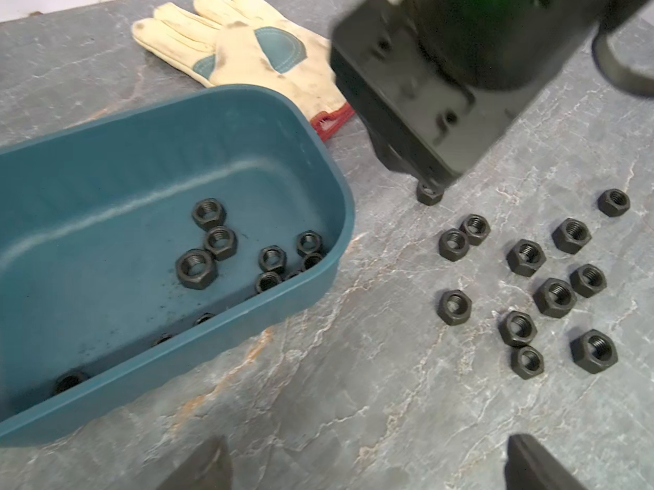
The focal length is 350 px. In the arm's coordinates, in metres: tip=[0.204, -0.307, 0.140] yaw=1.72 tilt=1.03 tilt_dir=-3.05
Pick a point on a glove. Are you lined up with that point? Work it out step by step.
Glove: at (235, 43)
Spot straight below the gripper: (345, 473)
Error right in the image ≈ -0.118 m
Error up in the image ≈ 0.346 m
Image right, in the arm's axes = (cos(yaw), sin(yaw)) = (cos(1.72), sin(1.72)) = (-0.149, 0.989)
Image up, in the arm's axes = (-sin(yaw), cos(yaw)) = (-0.989, -0.149)
Move = error right × image right + error up × image up = -0.118 × (-0.149, 0.989) + 0.346 × (-0.989, -0.149) = (-0.325, -0.168) m
Target = tip + move = (0.204, -0.307) + (-0.325, -0.168) = (-0.121, -0.475) m
Length of the move = √((-0.325)² + (-0.168)²) = 0.366 m
Lined up (within 0.02 m)? 0.366 ≥ 0.02, so no
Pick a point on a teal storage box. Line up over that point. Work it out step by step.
Teal storage box: at (18, 284)
Spot straight below the gripper: (345, 473)
Error right in the image ≈ -0.224 m
Error up in the image ≈ 0.104 m
Image right, in the arm's axes = (cos(yaw), sin(yaw)) = (cos(1.72), sin(1.72)) = (-0.149, 0.989)
Image up, in the arm's axes = (-sin(yaw), cos(yaw)) = (-0.989, -0.149)
Move = error right × image right + error up × image up = -0.224 × (-0.149, 0.989) + 0.104 × (-0.989, -0.149) = (-0.069, -0.237) m
Target = tip + move = (0.204, -0.307) + (-0.069, -0.237) = (0.135, -0.544) m
Length of the move = √((-0.069)² + (-0.237)²) = 0.247 m
Already lined up (within 0.02 m)? 0.247 ≥ 0.02, so no
